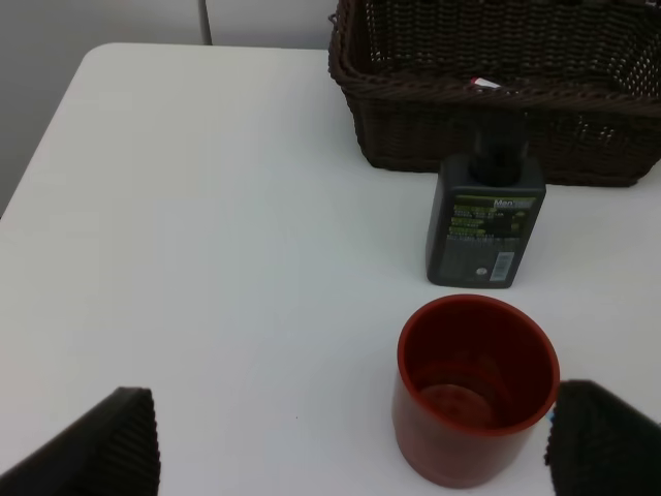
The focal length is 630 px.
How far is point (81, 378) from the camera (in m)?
0.42
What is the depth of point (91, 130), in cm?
58.6
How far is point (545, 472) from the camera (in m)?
0.38
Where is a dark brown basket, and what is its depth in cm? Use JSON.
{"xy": [574, 64], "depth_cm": 62.5}
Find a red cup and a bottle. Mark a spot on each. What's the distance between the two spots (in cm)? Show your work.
Red cup: at (478, 379), depth ≈ 40.4 cm
Bottle: at (490, 190), depth ≈ 39.8 cm
Gap in the image plane ≈ 12.1 cm
Depth gap = 40.4 - 39.8 = 0.6 cm
Total distance = √(gap in the image plane² + depth gap²) = √(12.1² + 0.6²) = 12.1 cm
